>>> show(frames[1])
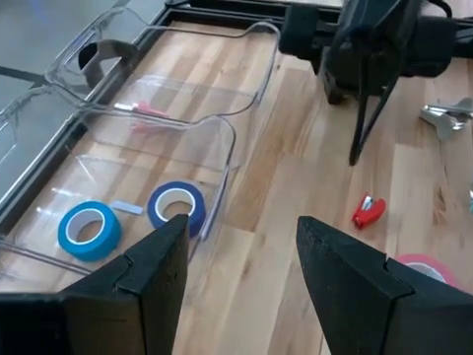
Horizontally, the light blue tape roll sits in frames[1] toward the left.
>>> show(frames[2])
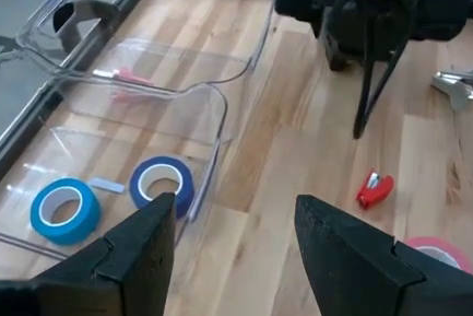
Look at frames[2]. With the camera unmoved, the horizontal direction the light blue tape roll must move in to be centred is right.
